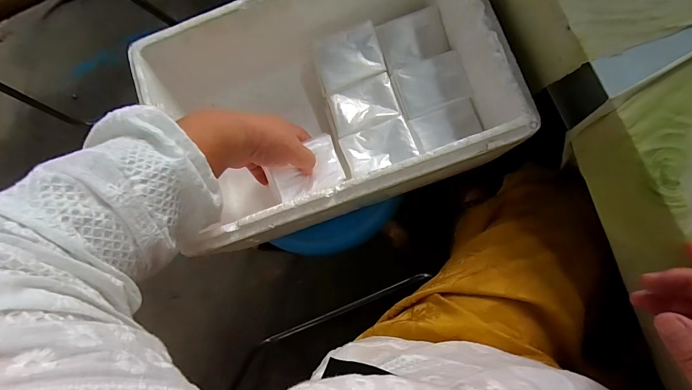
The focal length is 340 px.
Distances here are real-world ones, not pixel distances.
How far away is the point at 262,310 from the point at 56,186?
842mm

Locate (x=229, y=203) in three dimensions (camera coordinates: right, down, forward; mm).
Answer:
(-176, 13, 510)

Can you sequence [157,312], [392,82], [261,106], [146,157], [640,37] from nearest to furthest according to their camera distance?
[146,157] → [640,37] → [392,82] → [261,106] → [157,312]

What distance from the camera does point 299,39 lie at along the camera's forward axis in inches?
17.44

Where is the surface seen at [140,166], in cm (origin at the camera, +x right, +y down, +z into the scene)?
(-15.1, -2.1, 24.9)

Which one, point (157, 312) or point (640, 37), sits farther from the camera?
point (157, 312)

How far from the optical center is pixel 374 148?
43.8cm

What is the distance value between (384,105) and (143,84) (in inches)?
11.41

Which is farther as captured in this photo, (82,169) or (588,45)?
(588,45)

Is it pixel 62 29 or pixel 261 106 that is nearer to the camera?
pixel 261 106

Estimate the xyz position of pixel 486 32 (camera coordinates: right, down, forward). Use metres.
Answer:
(0.147, -0.170, 0.354)

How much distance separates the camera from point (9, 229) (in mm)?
189

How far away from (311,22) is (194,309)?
2.802 feet

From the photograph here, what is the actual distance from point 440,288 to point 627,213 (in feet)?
0.65

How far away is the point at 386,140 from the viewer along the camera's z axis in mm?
435

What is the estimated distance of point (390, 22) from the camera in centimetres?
45.3

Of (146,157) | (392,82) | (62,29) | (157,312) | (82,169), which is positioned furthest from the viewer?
(62,29)

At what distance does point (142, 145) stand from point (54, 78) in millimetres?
1286

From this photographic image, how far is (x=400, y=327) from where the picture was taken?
1.286ft

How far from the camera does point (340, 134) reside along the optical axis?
45.1cm

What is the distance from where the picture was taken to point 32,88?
3.825 ft

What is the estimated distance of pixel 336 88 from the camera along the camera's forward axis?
0.46 metres

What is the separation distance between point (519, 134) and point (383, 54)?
214mm
